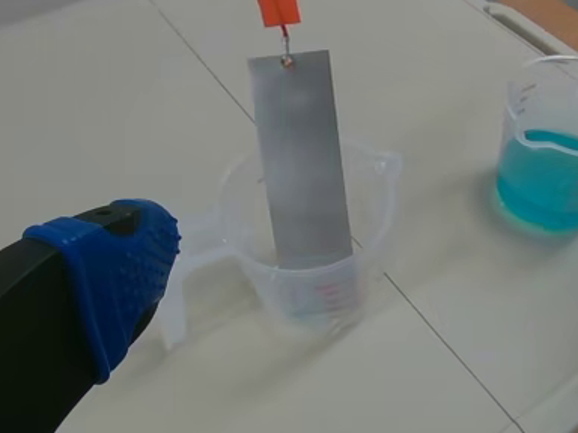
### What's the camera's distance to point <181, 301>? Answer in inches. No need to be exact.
Around 14 inches.

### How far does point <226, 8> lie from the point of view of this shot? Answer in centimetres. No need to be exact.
Point <226, 8> sits about 56 centimetres away.

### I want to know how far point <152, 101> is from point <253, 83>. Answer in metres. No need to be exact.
I'd say 0.19 metres.

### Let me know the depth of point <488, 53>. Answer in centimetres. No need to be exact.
Close to 50 centimetres.

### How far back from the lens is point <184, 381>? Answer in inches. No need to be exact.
Approximately 13 inches.

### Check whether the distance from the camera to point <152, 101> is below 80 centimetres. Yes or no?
Yes.

